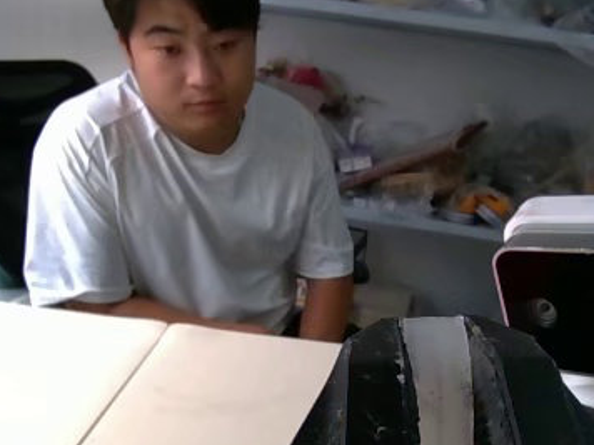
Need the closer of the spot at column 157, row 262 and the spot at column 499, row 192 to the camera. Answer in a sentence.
It looks like the spot at column 157, row 262 is nearer.
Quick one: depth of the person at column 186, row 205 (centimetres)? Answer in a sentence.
The depth is 97.4 cm.
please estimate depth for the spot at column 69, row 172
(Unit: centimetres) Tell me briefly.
About 92.3 cm.
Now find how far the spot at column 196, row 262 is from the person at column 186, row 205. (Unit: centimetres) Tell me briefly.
Estimated: 8.9 cm.
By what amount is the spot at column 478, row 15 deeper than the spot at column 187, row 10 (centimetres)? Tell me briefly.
Around 62.1 cm, I think.
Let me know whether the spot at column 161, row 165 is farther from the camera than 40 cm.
Yes
